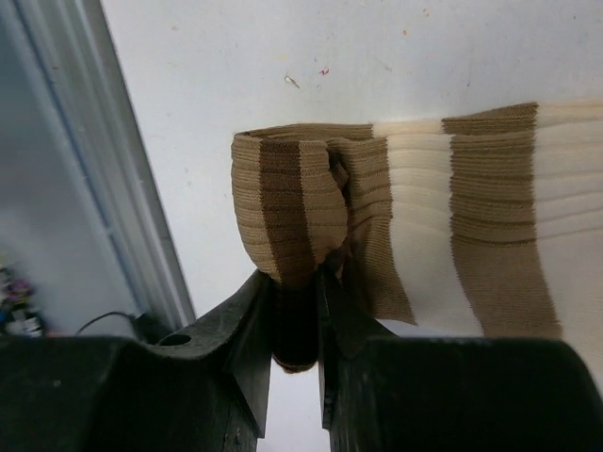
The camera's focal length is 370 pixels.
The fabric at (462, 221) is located 6.6cm from the end effector's fingertips.
